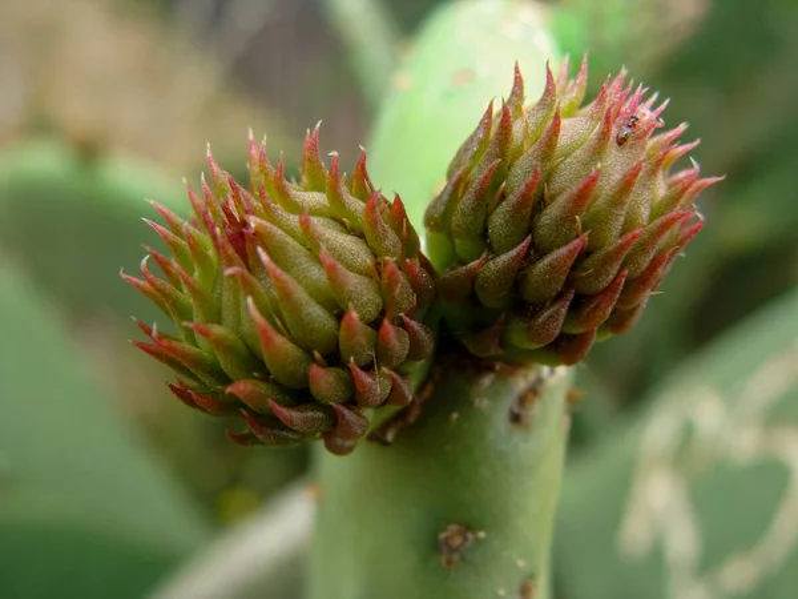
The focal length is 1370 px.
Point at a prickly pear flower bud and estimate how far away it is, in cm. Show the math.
Location: (290, 300)
Edges: (208, 153), (365, 433)
Span in the image = √((365 − 208)² + (433 − 153)²) = 321 px
Real span ≈ 2.2 cm
Depth = focal length × real span ÷ span in the image = 1370 × 2.2 ÷ 321 = 9.4 cm
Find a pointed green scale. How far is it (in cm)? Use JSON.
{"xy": [302, 312], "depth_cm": 9.2}
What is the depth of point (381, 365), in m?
0.10
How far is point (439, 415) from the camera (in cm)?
10.8
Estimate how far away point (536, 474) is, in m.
0.11
